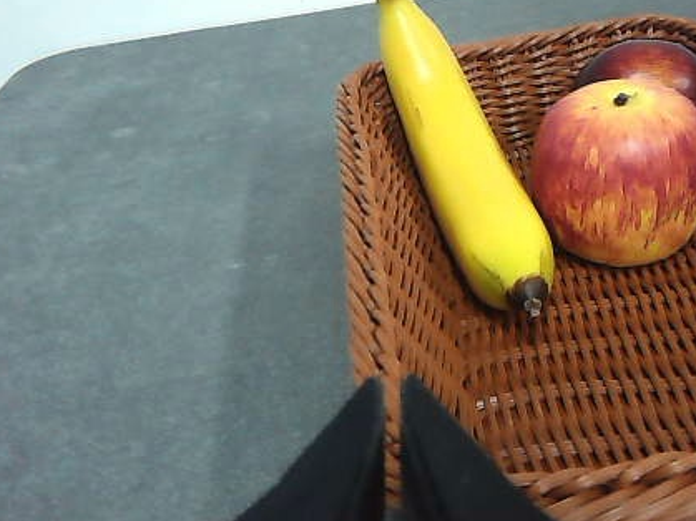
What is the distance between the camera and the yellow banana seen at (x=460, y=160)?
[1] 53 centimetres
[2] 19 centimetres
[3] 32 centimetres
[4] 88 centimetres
[3]
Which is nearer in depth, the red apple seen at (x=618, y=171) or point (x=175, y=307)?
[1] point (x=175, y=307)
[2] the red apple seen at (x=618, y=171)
[2]
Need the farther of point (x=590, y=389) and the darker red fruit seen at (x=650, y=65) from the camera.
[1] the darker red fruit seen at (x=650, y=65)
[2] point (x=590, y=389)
[1]
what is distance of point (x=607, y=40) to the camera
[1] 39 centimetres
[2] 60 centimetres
[1]
